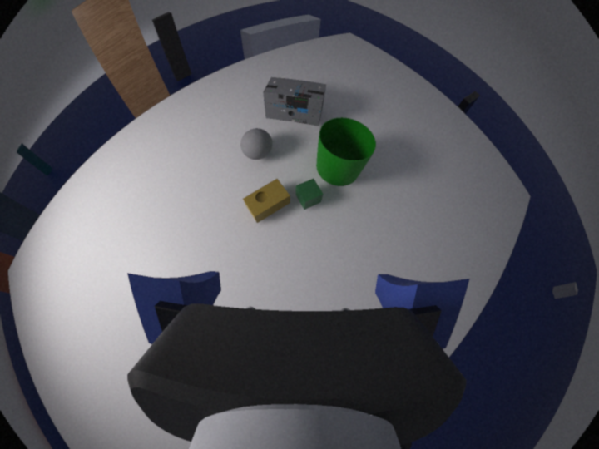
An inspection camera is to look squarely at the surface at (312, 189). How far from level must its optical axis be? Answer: 90 deg
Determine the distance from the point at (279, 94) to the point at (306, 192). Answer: 23 cm
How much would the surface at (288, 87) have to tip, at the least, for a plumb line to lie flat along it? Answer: 90 deg
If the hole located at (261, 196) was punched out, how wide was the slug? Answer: 2 cm
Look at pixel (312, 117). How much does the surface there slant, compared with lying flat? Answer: 90 deg
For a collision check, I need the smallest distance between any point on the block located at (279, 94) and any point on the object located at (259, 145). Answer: 8 cm
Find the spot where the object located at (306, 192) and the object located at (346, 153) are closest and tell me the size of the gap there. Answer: 3 cm
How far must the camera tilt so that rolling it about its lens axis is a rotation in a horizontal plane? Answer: 19 deg
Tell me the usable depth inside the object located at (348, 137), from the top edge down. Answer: 9 cm
